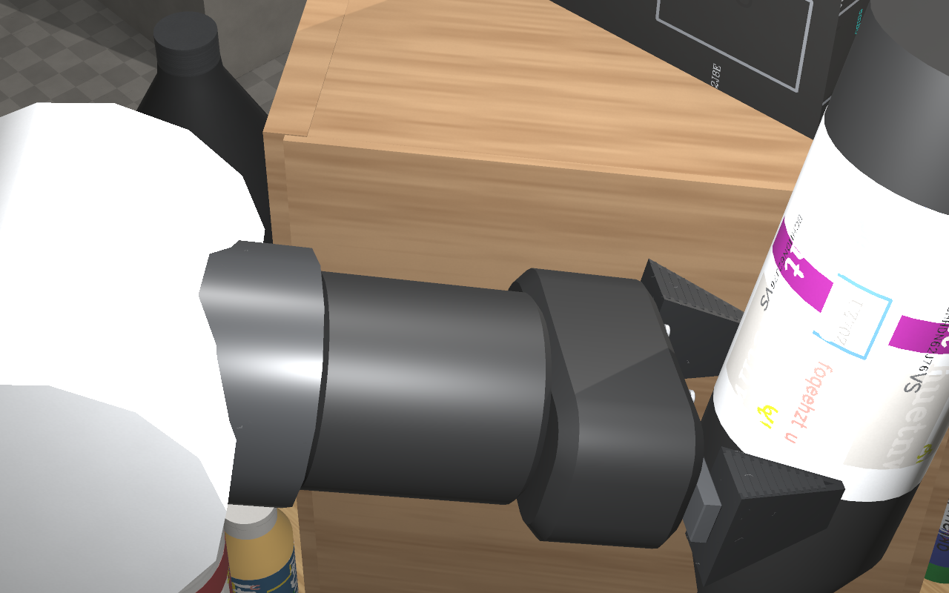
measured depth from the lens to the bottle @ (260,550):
952 millimeters.
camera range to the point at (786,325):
581 millimeters.
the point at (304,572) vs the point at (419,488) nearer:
The point at (419,488).
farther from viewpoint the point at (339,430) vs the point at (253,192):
The point at (253,192).
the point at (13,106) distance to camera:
2705 millimeters.
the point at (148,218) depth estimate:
542 millimeters.
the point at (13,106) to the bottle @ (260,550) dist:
1886 millimeters.
